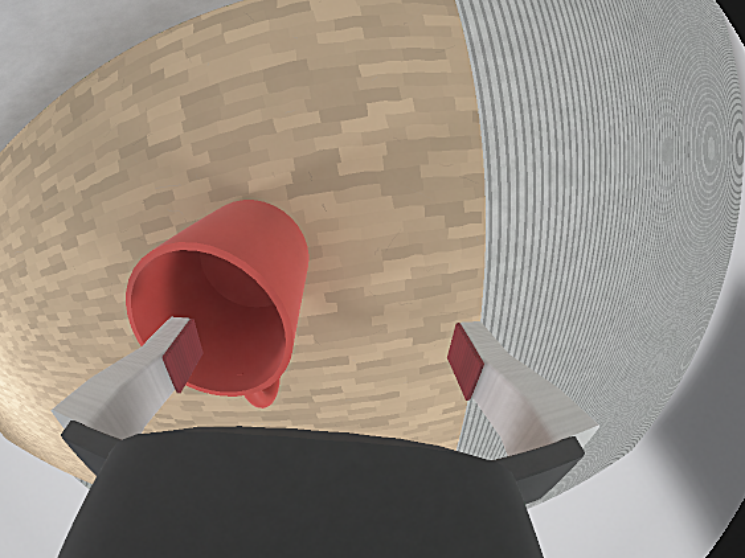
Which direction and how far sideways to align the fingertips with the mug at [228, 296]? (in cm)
7.1 cm left.
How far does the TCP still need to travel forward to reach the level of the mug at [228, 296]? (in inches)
3.6 in.
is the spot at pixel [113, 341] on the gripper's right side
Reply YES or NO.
NO.
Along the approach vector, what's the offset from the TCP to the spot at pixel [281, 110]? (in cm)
9.7 cm.
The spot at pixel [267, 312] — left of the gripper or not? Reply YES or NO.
YES.
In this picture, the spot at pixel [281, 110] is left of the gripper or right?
Left.
